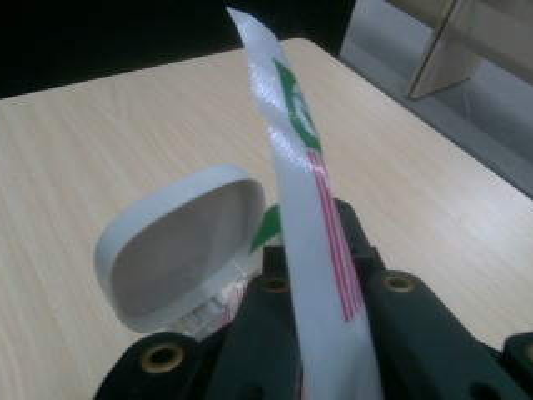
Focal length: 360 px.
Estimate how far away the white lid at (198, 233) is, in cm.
13.9
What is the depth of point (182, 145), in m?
0.400
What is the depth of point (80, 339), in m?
0.257
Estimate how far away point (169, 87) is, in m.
0.463
